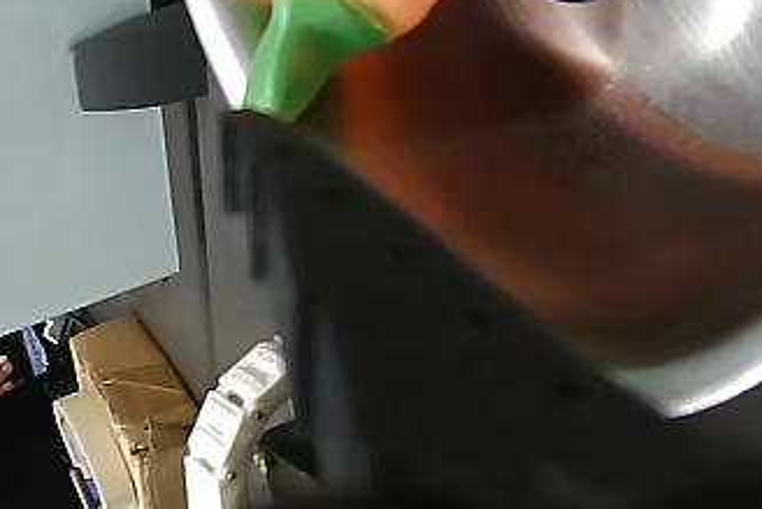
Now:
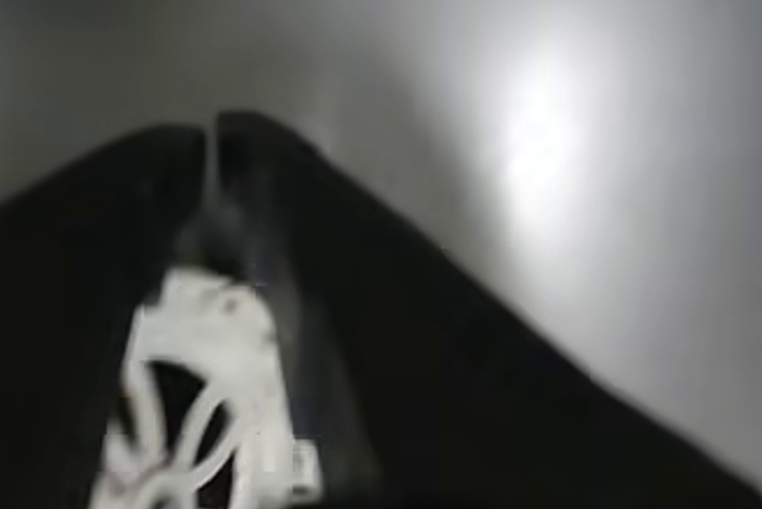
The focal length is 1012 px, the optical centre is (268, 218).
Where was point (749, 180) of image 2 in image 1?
out of view
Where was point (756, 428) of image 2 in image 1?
out of view
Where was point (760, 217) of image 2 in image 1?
out of view
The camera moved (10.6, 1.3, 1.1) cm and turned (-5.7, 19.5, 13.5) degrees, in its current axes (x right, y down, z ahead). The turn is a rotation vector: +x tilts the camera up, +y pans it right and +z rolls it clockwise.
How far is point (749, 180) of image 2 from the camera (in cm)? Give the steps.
Same point in image 1: out of view, so can't triangulate
Depth ≈ 15.7 cm
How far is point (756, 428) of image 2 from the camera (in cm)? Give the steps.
Same point in image 1: out of view, so can't triangulate
Depth ≈ 17.8 cm
